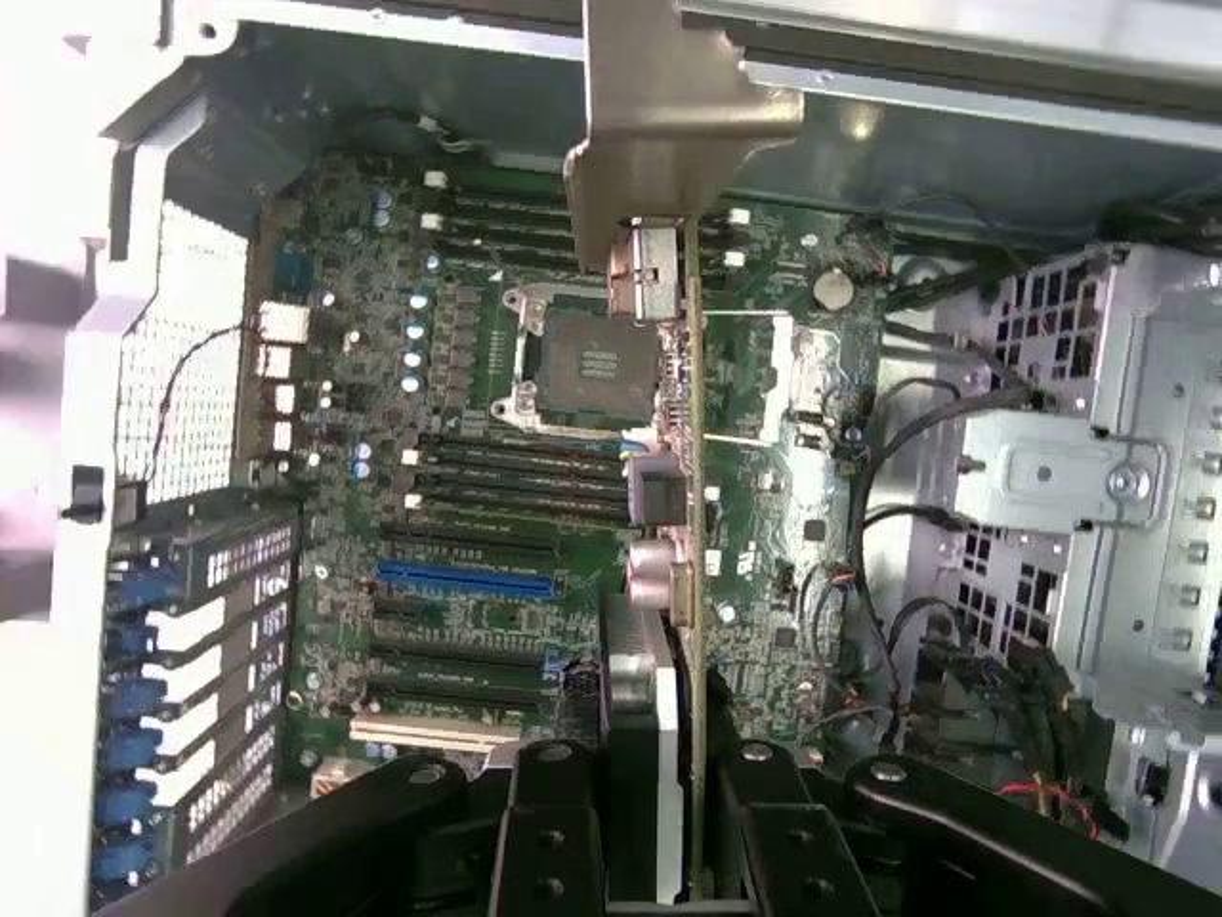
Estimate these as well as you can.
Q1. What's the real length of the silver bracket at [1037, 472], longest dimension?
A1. Around 8.6 cm, longest side.

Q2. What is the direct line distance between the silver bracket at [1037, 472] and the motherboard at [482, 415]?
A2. Approximately 25.4 cm.

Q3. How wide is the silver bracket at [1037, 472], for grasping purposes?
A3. Somewhere near 4.8 cm.

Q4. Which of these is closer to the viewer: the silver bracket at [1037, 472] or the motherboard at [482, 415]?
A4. The silver bracket is nearer the lens.

